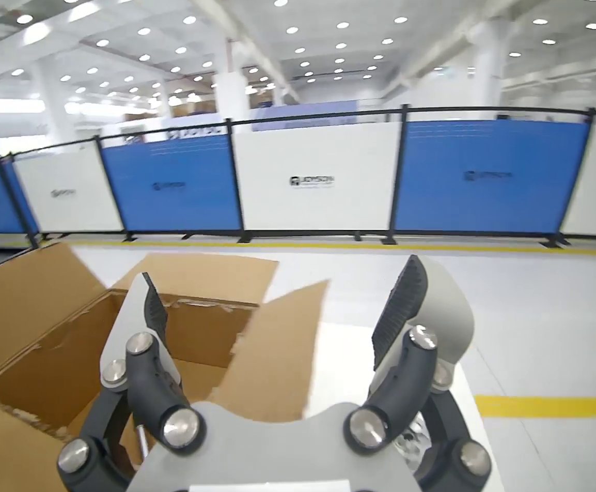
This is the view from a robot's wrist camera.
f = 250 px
Operator: Say the depth of the box at pixel (41, 305). Use centimeters.
Robot: 35 cm
Operator: Pixel (52, 397) and pixel (237, 186): which one is nearer to the camera?
Robot: pixel (52, 397)
Operator: How far is pixel (446, 377) from me, looking through this camera? Use centimeters.
Robot: 8 cm
Operator: If I'm looking through this camera, how far away is pixel (301, 214)? Use centimeters.
Robot: 252 cm
Operator: When you look at this picture and think about how far things are from the camera, which would you say is nearer, pixel (127, 171) or pixel (210, 266)?
Robot: pixel (210, 266)
Operator: What's the z-distance of pixel (162, 149) from the camera? Use centimeters.
Robot: 227 cm
Operator: Can you measure the box at pixel (41, 305) to pixel (210, 266)? Use centimeters.
Robot: 26 cm
Operator: Give the 3D distance separating pixel (237, 186) and pixel (127, 171). Use centimeters.
Robot: 112 cm
